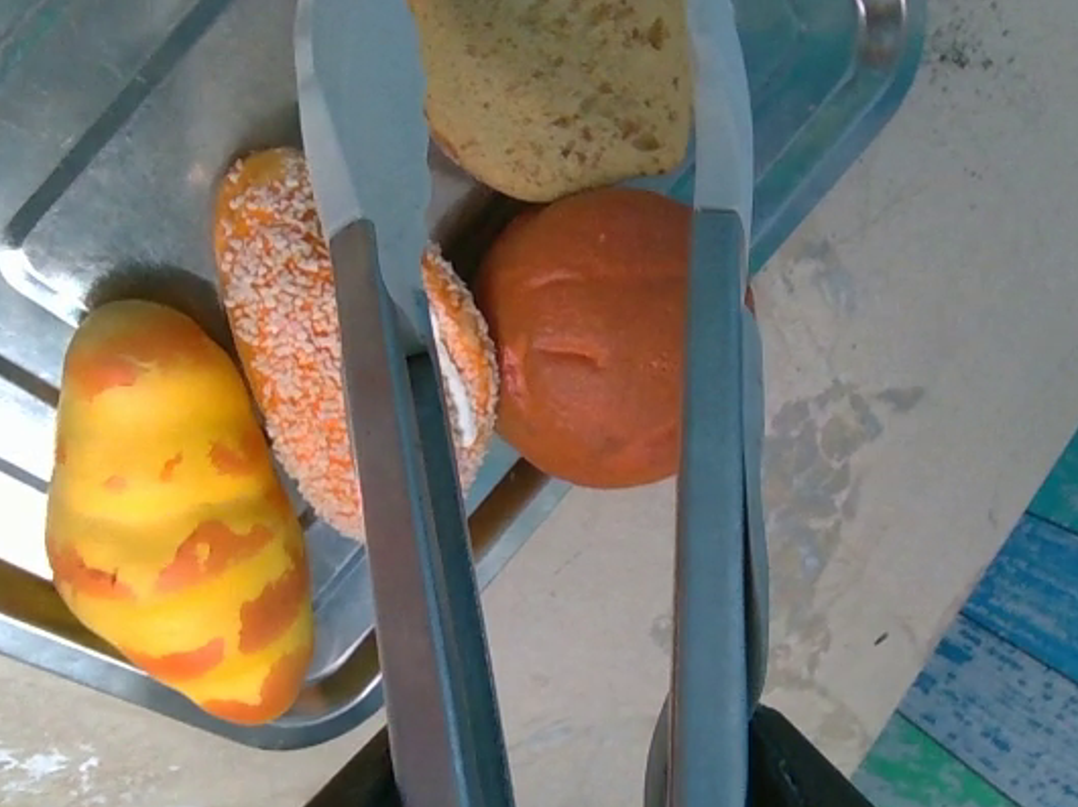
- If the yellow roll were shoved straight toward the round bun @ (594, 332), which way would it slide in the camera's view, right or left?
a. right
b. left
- a
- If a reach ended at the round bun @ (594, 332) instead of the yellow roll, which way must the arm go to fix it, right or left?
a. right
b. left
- b
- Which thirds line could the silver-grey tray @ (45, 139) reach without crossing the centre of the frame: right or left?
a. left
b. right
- a
